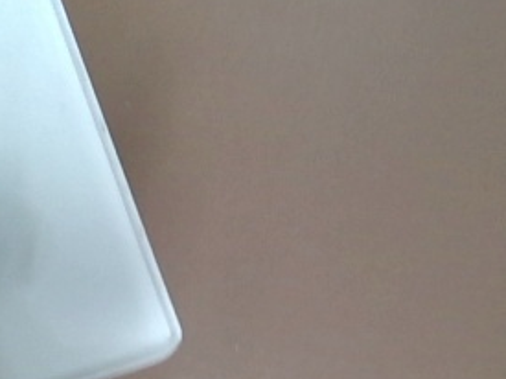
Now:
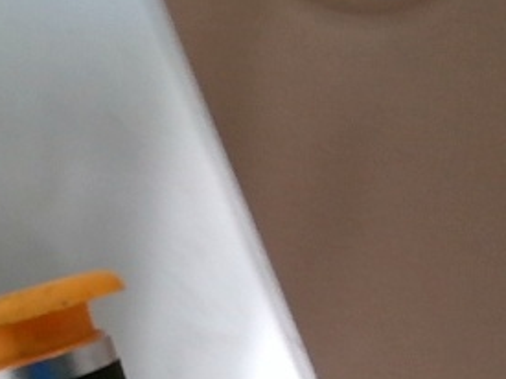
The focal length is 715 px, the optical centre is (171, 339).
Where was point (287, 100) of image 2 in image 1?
[183, 37]
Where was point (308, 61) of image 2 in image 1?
[204, 4]
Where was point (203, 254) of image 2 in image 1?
[21, 53]
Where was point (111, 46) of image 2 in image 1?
out of view
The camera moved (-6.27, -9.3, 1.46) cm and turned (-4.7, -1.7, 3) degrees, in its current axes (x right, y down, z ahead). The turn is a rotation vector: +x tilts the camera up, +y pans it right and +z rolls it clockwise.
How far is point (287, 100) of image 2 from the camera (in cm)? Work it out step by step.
Same point in image 1: (183, 37)
Lens distortion: small
Corrected for the turn = (183, 37) rotated by (4.7, 1.7, -3) degrees = (187, -36)
Parallax in y = -36 − 100 = -136 px
Pixels from centre = -36 − 339 = -375 px
Depth = (focal length × move down − pixels from centre × move ahead) ÷ parallax = (715 × (-9.3) − (-375) × 1.46) ÷ (-136) = (-6649.5 − (-547.5)) ÷ (-136) = -6102 ÷ (-136) = 44.9 cm
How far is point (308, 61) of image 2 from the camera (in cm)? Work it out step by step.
Same point in image 1: (204, 4)
Lens distortion: small
Corrected for the turn = (204, 4) rotated by (4.7, 1.7, -3) degrees = (207, -73)
Parallax in y = -73 − 61 = -134 px
Pixels from centre = -73 − 339 = -412 px
Depth = (focal length × move down − pixels from centre × move ahead) ÷ parallax = (715 × (-9.3) − (-412) × 1.46) ÷ (-134) = (-6649.5 − (-601.52)) ÷ (-134) = -6047.98 ÷ (-134) = 45.1 cm
